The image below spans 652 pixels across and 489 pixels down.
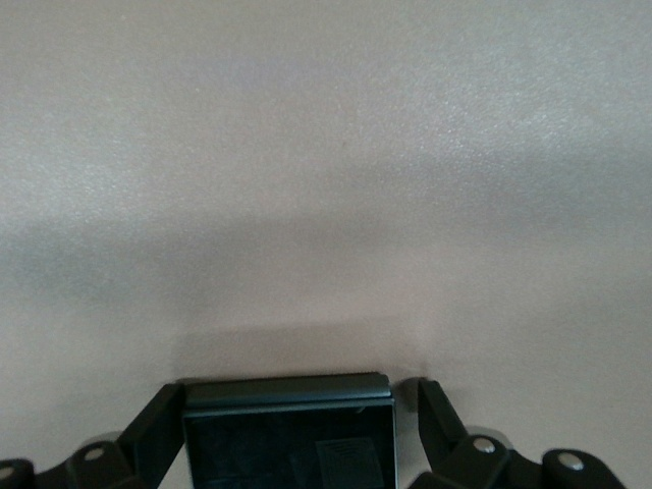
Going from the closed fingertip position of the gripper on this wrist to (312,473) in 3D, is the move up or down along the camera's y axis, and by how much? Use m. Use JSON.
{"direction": "down", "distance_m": 0.019}

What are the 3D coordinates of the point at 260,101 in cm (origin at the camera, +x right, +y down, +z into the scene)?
(-2.3, -4.9, 13.4)

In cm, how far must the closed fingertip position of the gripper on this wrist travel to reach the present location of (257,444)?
3.3

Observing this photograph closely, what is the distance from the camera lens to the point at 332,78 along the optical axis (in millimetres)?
133

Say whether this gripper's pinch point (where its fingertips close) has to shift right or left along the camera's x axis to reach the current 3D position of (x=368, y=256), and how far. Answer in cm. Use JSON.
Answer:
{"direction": "right", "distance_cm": 2.5}

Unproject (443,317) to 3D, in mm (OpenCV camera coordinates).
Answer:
(42, 26, 145)

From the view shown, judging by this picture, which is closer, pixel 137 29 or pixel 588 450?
pixel 137 29

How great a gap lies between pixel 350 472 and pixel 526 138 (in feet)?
0.431

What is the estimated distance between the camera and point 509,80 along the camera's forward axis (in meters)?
0.133

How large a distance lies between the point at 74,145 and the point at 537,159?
161 millimetres

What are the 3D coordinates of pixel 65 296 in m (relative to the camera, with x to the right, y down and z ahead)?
(-0.096, 0.019, 0.143)

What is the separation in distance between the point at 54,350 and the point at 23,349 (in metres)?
0.011

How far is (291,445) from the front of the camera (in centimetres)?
13.5

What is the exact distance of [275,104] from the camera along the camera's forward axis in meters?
0.134

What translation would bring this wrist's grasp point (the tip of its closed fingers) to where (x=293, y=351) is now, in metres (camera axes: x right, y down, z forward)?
(-0.002, -0.020, -0.017)

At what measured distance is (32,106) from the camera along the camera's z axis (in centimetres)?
13.3

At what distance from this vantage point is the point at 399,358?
0.147m

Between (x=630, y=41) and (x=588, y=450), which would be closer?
(x=630, y=41)

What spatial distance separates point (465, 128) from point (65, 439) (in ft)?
0.619

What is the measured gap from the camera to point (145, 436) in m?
0.115

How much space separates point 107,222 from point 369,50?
10.9cm

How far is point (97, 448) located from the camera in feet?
0.341

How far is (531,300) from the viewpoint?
0.472 feet

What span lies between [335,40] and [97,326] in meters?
0.133
